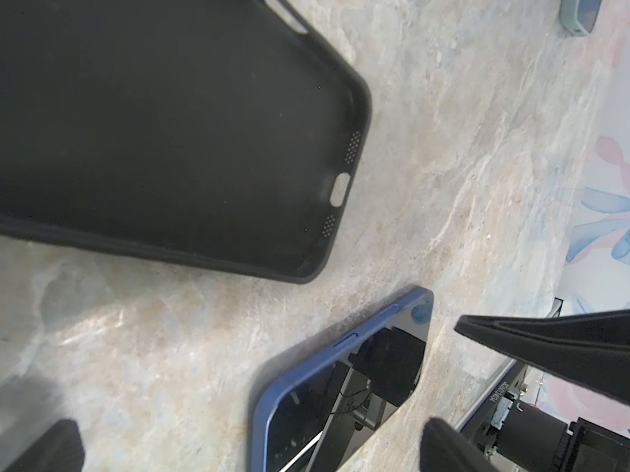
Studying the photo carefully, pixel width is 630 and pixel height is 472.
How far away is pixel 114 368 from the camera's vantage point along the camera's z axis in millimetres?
100

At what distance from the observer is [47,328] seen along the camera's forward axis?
8.3 cm

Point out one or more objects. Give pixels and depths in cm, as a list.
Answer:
- black phone case (11, 78): 6.5 cm

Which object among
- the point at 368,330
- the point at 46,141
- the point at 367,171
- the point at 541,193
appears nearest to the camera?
the point at 46,141

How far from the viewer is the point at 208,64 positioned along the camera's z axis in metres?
0.098

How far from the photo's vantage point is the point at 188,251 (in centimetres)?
10.7

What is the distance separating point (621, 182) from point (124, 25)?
0.745 metres

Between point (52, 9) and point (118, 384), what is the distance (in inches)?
3.55

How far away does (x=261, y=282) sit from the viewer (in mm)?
138

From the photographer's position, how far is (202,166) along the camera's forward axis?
0.341ft

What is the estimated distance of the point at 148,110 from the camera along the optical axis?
88 millimetres

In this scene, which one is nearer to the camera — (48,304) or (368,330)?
(48,304)

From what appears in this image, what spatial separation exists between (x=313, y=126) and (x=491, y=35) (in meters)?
0.162

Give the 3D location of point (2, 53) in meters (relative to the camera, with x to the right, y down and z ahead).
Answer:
(-0.060, -0.033, 0.063)

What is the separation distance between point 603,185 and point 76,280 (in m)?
0.755

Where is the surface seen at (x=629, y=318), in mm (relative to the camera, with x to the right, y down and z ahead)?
(124, 30, 180)

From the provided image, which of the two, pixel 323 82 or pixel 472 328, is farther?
pixel 472 328

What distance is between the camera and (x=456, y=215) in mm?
267
